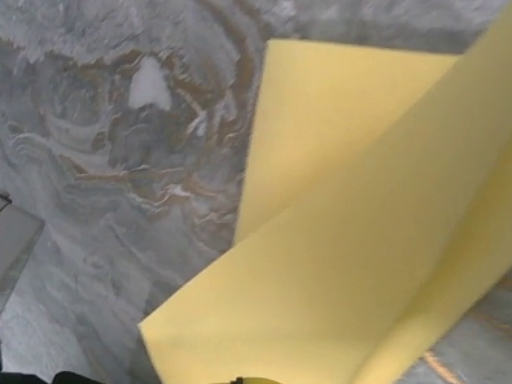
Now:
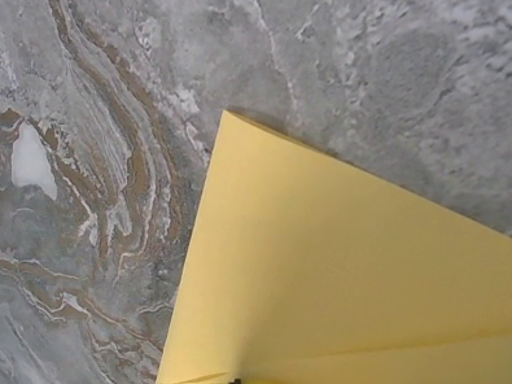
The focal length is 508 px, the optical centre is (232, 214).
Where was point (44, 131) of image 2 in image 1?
[164, 59]
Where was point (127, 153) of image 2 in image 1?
[236, 57]
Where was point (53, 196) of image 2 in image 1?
[167, 108]
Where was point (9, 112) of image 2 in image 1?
[132, 52]
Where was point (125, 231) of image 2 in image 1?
[230, 117]
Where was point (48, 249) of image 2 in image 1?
[158, 152]
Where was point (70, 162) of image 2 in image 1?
[185, 77]
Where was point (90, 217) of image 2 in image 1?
[199, 115]
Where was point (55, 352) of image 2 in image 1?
[155, 240]
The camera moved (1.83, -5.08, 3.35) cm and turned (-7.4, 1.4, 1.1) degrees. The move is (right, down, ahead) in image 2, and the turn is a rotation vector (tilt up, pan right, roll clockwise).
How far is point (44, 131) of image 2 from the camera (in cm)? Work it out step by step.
In image 1: (164, 59)
Lens distortion: small
Without the rotation = (164, 59) rotated by (7.4, -1.4, -1.1) degrees = (144, -15)
Parallax in y = -15 - 131 = -146 px
Pixels from centre = -15 - 214 = -229 px
Depth = (focal length * move down - pixels from centre * move ahead) / parallax = (508 * (-5.08) - (-229) * 3.35) / (-146) = (-2580.64 - (-767.15)) / (-146) = -1813.49 / (-146) = 12.4 cm
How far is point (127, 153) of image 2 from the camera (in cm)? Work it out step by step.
In image 1: (236, 57)
Lens distortion: small
Without the rotation = (236, 57) rotated by (7.4, -1.4, -1.1) degrees = (220, -18)
Parallax in y = -18 - 153 = -171 px
Pixels from centre = -18 - 214 = -232 px
Depth = (focal length * move down - pixels from centre * move ahead) / parallax = (508 * (-5.08) - (-232) * 3.35) / (-171) = (-2580.64 - (-777.2)) / (-171) = -1803.44 / (-171) = 10.5 cm
